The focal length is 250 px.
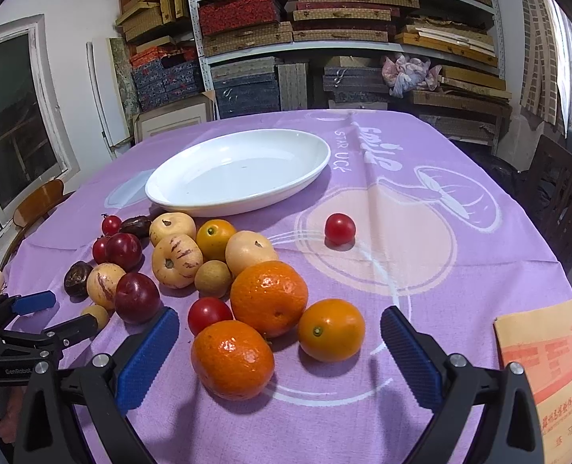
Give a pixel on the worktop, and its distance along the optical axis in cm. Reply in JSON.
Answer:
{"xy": [421, 265], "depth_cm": 18.1}

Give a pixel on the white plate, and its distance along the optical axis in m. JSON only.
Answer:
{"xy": [239, 170], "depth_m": 0.345}

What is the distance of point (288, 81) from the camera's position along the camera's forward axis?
1.239 m

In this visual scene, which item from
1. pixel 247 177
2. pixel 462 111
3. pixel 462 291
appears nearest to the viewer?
pixel 462 291

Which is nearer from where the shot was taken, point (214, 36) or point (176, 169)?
point (176, 169)

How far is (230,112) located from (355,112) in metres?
1.001

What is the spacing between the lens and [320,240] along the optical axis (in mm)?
218

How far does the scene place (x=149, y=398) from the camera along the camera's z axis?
113 millimetres

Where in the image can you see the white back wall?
[68, 15]

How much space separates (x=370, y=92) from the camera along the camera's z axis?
1.175m

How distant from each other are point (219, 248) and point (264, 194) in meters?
0.067

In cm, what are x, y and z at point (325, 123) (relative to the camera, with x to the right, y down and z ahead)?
(9.5, -26.1, 54.1)

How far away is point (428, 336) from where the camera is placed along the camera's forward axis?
75mm

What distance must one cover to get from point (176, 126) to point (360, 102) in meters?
1.124

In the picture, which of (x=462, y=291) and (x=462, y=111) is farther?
(x=462, y=111)

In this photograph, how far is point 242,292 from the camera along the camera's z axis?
13.5 cm

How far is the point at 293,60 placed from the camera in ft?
3.975

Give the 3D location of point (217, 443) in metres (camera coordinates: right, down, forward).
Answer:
(-0.037, 0.118, 0.093)

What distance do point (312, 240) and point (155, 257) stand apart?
0.452 ft

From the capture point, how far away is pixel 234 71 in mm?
1219
